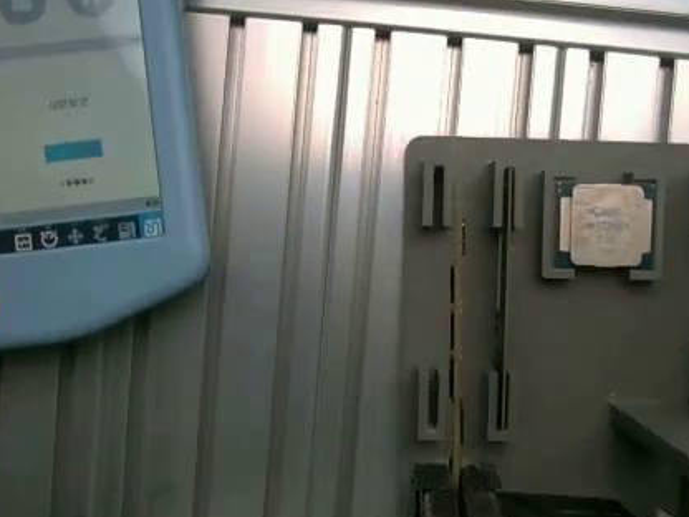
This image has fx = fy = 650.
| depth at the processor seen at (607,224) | 13in |
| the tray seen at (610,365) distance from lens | 14in |
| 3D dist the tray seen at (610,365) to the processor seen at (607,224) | 3in |
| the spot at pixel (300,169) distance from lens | 14in |
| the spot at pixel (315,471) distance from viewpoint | 14in |
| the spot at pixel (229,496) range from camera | 14in |
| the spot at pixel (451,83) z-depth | 14in |
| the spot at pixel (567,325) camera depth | 14in |
